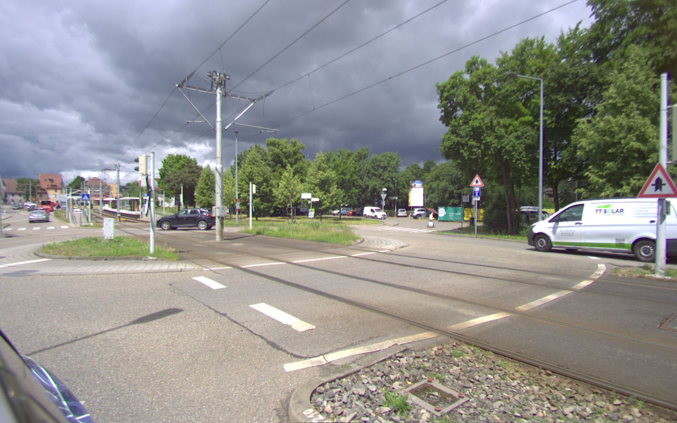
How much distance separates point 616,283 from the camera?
6380mm

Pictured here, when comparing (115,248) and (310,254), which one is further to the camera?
(115,248)

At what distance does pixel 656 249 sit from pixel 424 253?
21.0 feet

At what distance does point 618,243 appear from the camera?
10724 mm

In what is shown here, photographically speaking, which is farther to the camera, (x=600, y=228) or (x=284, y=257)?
(x=600, y=228)

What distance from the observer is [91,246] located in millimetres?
12523

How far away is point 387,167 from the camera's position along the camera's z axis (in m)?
60.0

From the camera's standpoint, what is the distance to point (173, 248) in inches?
525

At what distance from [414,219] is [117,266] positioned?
1887 inches

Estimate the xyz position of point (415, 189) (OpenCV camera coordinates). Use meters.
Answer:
(14.46, -3.55, 62.07)

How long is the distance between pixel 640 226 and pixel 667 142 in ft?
20.4

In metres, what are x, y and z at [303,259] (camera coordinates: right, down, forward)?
(-0.84, 1.34, 9.78)

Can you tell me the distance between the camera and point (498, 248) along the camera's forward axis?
13.0 m

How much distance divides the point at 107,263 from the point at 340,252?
21.7 ft

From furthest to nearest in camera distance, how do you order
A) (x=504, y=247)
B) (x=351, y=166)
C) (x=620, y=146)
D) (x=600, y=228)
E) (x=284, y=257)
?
(x=351, y=166), (x=620, y=146), (x=504, y=247), (x=600, y=228), (x=284, y=257)

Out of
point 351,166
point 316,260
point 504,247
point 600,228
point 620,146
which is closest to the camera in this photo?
point 316,260

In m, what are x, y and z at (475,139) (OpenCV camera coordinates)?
(9.72, -4.69, 24.13)

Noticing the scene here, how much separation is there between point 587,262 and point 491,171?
28.1 metres

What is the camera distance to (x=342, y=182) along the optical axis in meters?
48.0

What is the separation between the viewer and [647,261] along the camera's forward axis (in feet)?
31.4

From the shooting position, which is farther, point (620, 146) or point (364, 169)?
point (364, 169)

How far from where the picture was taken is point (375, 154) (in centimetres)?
6421

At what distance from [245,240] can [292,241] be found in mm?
2466
